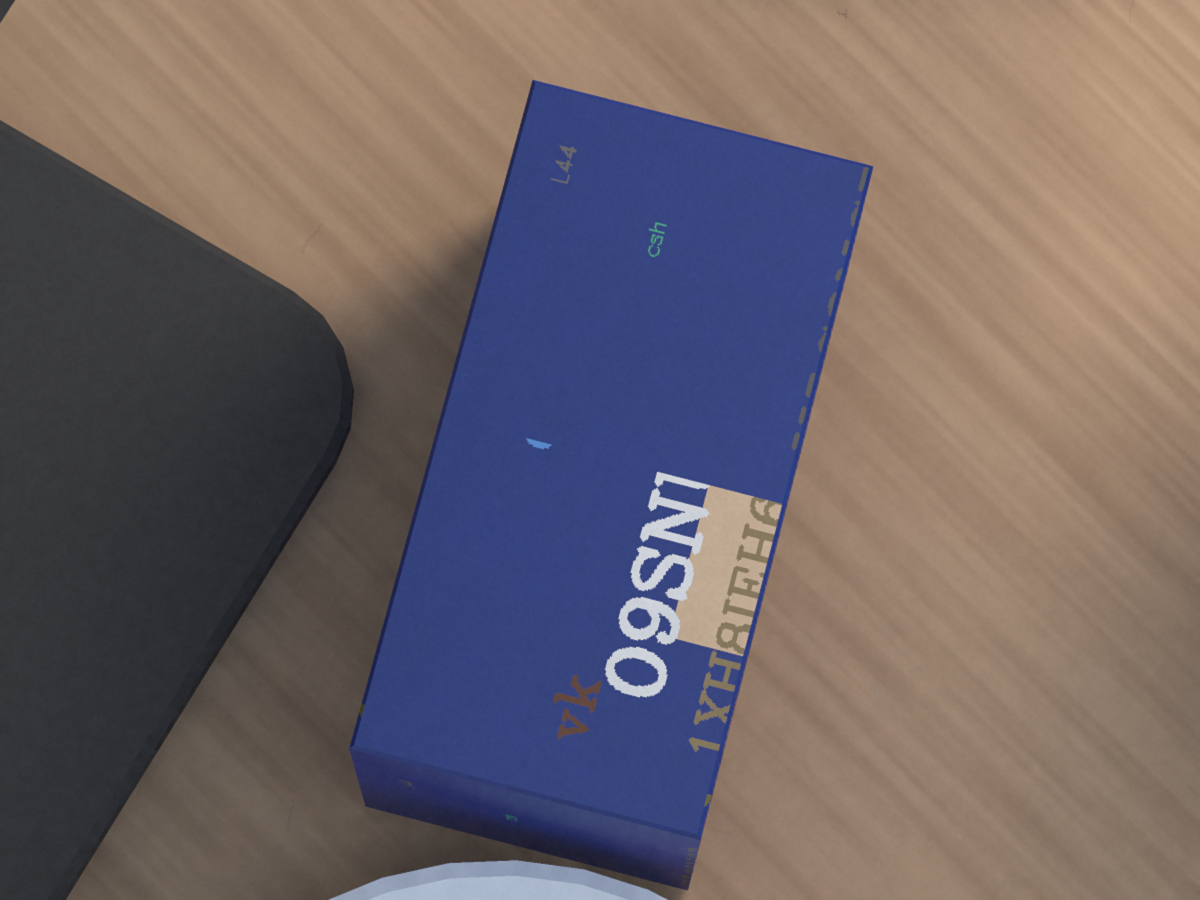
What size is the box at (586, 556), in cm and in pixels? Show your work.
Real size ≈ 15.1 cm
Edge pixels: (512, 844), (698, 122)
Size in pixels = √((698 - 512)² + (844 - 122)²) = 746 px
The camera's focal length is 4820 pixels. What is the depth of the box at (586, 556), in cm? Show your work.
Distance from the camera = focal length · real size / size in pixels = 4820 · 15.1 / 746 = 97.6 cm
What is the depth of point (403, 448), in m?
0.993
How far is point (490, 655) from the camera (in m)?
0.902
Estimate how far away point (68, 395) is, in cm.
98.5
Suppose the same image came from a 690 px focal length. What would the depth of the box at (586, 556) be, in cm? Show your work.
Distance from the camera = focal length · real size / size in pixels = 690 · 15.1 / 746 = 14.0 cm
